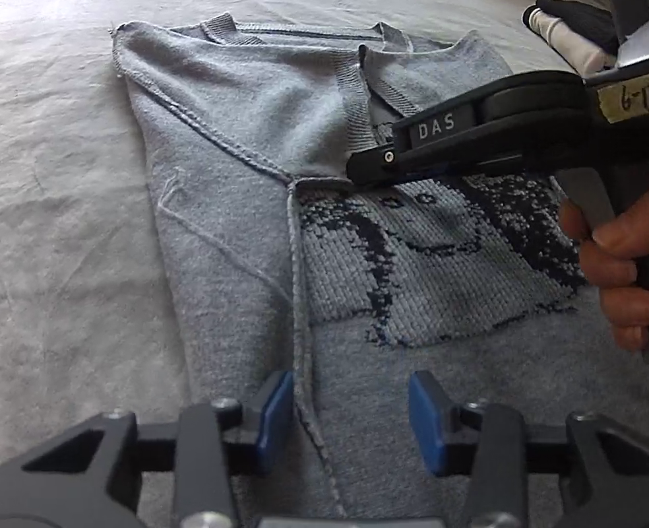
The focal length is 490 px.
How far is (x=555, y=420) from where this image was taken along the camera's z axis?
0.18m

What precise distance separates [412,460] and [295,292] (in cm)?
8.1

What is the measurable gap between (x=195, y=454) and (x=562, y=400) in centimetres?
16.7

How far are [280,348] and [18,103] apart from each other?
250mm

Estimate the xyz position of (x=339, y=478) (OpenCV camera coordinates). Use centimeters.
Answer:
(0.5, 7.1, 15.3)

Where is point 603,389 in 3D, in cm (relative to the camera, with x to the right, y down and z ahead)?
(12.8, 5.8, 19.5)

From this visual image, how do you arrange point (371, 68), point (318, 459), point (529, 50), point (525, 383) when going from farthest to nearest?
point (529, 50), point (371, 68), point (525, 383), point (318, 459)

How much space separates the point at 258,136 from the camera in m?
0.27

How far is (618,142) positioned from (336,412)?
139mm

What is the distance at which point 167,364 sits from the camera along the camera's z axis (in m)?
0.17

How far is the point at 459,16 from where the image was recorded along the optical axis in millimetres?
543

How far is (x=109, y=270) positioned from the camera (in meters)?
0.19

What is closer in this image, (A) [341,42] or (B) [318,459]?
(B) [318,459]

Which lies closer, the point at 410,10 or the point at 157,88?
the point at 157,88

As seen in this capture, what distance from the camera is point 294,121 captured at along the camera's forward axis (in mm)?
287

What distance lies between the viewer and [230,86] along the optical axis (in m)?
0.30

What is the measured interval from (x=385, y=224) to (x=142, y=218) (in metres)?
0.12

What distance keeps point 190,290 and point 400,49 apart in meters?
0.33

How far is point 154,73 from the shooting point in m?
0.29

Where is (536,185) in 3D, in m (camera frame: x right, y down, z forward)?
(0.135, -0.051, 0.292)

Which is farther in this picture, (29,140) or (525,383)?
(29,140)

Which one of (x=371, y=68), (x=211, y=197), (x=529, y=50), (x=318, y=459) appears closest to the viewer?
(x=318, y=459)

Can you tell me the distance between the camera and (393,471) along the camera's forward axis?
15.7 centimetres
